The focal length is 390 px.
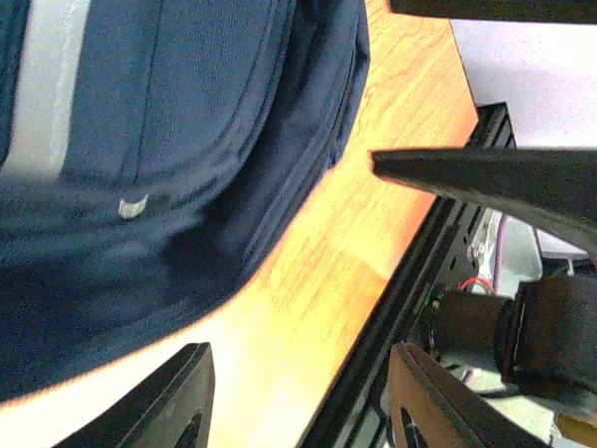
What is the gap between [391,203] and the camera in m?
0.31

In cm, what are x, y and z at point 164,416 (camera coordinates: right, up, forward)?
(-2.2, -3.2, 6.4)

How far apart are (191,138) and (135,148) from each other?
0.02 meters

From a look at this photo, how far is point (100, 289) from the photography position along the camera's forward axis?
0.12 m

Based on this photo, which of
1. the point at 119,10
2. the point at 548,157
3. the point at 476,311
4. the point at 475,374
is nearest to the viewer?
the point at 548,157

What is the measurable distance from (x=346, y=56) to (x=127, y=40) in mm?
97

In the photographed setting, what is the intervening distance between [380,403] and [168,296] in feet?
0.71

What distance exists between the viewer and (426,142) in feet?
1.18

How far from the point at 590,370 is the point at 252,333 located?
0.21 meters

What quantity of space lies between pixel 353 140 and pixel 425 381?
22.8cm

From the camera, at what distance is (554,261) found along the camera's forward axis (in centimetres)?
61.0

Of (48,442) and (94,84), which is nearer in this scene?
(94,84)

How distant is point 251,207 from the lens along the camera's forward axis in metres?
0.14

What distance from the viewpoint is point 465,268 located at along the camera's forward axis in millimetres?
389

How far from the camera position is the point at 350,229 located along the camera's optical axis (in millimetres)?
276

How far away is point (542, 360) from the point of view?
0.25m

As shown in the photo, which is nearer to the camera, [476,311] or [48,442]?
[48,442]

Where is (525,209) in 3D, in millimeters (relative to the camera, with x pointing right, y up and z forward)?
(44, 3, 75)

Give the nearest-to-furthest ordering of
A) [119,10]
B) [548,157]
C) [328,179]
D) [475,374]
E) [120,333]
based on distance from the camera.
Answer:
[548,157]
[119,10]
[120,333]
[328,179]
[475,374]

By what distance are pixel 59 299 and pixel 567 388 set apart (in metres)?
0.28

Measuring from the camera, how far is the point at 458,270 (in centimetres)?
37.7

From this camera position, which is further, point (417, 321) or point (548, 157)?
point (417, 321)

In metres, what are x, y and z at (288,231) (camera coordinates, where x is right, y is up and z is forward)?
(-0.006, -0.005, 0.234)
